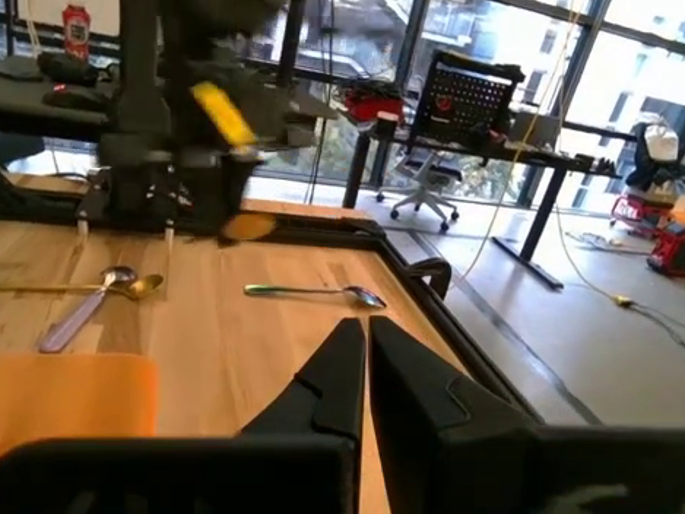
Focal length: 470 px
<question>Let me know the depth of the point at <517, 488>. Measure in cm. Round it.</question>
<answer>approximately 4 centimeters</answer>
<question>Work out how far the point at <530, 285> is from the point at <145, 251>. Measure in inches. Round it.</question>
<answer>approximately 112 inches</answer>
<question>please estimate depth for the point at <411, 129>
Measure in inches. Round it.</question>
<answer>approximately 91 inches</answer>
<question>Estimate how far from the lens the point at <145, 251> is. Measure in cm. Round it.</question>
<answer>approximately 58 centimeters</answer>
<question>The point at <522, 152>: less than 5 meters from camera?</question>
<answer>yes</answer>
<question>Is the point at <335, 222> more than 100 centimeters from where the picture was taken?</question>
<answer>no</answer>
